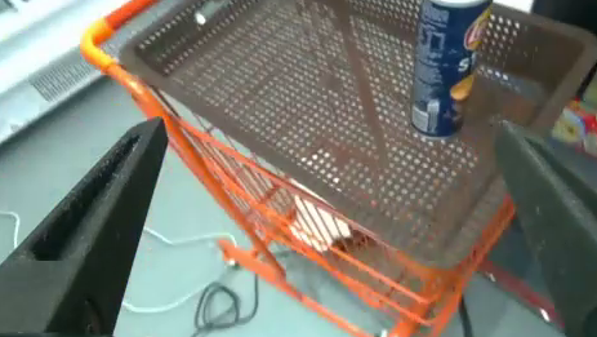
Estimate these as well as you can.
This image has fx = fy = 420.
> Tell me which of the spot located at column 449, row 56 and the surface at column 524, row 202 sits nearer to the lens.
The surface at column 524, row 202.
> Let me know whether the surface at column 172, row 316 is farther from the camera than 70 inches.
No.
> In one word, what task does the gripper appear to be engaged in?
Grasping
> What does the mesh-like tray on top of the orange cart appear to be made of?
The tray appears to be made of perforated brown plastic.
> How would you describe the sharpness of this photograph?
The photograph is somewhat blurry, with little fine detail visible.
